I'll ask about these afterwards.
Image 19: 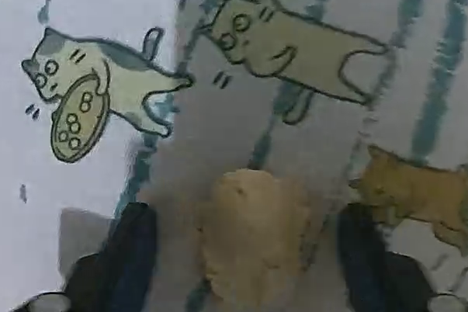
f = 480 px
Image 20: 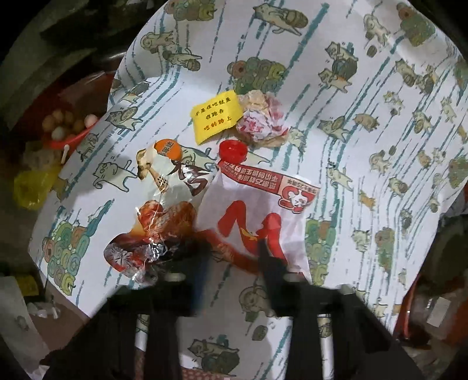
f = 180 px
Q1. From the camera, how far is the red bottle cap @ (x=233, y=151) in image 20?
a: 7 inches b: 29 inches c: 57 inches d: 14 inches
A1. a

